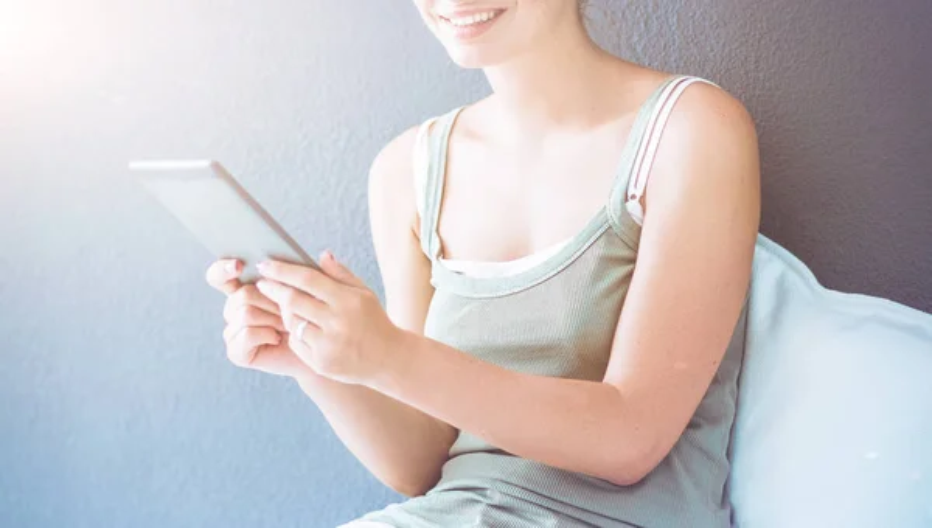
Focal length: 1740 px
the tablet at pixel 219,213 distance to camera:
1.56 metres
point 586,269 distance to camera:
1.78 metres
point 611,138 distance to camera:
1.84 metres
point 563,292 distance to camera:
1.79 metres
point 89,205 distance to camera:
2.33 metres
